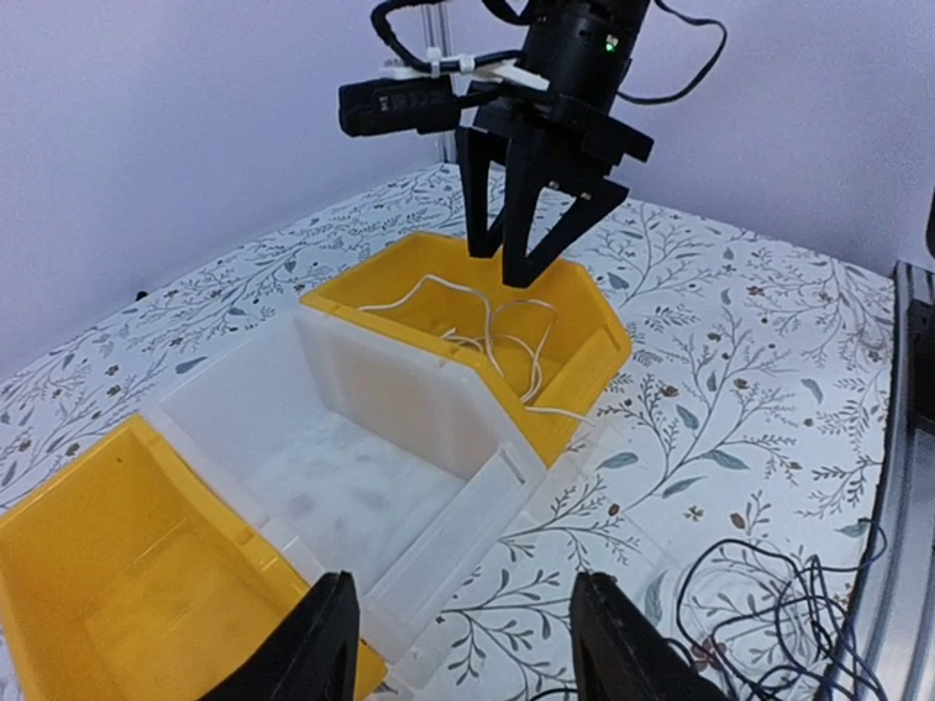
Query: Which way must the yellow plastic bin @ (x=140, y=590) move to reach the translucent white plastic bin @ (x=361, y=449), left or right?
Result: Right.
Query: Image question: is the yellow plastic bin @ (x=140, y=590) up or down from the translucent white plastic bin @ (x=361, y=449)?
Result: Down.
